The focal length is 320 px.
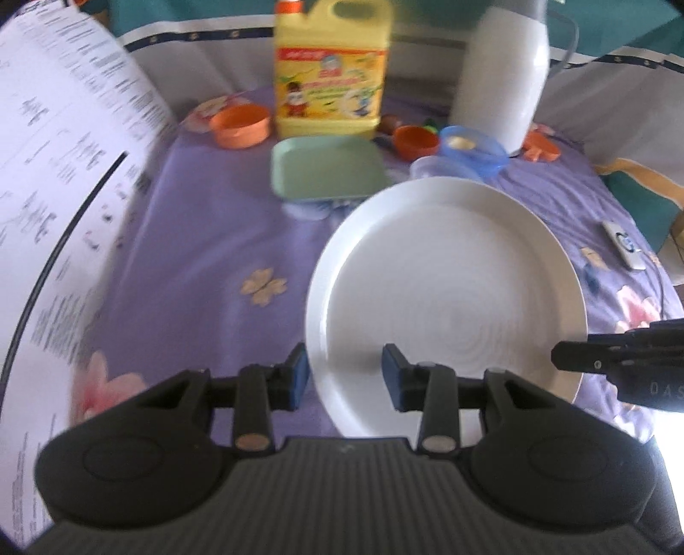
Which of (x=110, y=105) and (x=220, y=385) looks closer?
(x=220, y=385)

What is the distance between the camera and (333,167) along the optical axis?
15.96 inches

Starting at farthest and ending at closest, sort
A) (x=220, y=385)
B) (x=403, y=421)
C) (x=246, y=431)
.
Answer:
(x=403, y=421) → (x=220, y=385) → (x=246, y=431)

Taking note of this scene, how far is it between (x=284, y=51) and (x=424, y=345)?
15.03 inches

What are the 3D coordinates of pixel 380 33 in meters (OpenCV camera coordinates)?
(0.046, -0.306, 0.316)

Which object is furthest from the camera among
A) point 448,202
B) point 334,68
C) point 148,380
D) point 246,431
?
point 334,68

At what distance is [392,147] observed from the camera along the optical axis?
0.451 m

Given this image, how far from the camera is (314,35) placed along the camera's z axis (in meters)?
0.311

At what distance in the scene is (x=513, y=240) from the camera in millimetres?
188

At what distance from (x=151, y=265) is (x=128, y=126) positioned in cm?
29.7

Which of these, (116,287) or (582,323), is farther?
(116,287)

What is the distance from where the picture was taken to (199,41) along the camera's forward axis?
43.4cm

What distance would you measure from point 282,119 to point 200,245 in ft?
0.743

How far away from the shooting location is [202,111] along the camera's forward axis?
48.7 centimetres

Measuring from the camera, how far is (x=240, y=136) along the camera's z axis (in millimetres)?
405

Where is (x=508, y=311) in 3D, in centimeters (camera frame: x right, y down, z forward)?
(10.1, 2.3, 17.8)

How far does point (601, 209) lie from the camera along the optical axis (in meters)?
0.425

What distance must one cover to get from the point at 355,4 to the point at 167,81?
413 mm

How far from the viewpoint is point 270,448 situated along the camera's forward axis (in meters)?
0.061

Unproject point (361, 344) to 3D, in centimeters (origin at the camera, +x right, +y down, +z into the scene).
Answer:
(0.9, 3.7, 16.6)

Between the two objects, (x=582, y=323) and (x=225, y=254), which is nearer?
(x=582, y=323)

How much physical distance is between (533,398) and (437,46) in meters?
0.612

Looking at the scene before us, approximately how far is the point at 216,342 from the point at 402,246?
175mm
